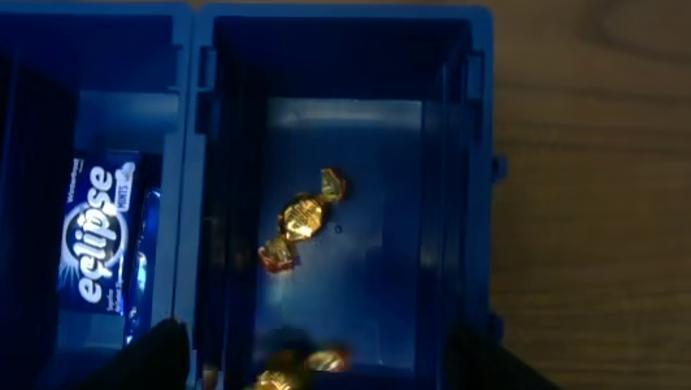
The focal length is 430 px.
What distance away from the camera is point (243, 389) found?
186 millimetres

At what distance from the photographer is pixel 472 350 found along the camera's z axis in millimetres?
88

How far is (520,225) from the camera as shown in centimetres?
21.8

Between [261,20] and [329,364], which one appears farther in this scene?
[329,364]

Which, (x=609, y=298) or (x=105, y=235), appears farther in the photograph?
(x=609, y=298)

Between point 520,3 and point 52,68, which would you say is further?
point 520,3

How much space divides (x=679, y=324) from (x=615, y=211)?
0.062 metres

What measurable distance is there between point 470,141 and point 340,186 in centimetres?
8.5

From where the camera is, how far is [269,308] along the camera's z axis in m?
0.209

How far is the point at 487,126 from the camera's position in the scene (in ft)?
0.449

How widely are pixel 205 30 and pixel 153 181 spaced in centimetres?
8.4

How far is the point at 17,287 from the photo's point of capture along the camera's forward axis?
177 millimetres

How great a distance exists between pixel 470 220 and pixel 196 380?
9.8 centimetres

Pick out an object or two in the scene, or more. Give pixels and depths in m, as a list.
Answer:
- blue gum pack [103,247]: 0.184 m
- gold candy [281,380]: 0.186 m

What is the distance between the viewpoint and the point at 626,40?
227 mm

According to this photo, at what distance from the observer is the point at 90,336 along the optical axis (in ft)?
0.657

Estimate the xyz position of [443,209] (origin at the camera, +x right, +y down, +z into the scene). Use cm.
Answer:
(3.7, 0.6, 16.5)

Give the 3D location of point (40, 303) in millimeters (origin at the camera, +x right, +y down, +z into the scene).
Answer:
(-143, 51, 190)
